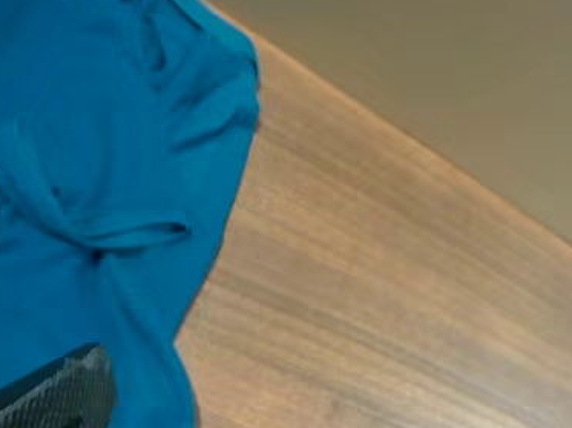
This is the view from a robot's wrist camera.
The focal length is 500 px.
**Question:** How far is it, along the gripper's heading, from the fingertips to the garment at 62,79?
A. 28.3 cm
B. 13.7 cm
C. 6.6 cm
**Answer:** A.

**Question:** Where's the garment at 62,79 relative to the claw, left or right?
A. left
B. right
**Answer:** A.

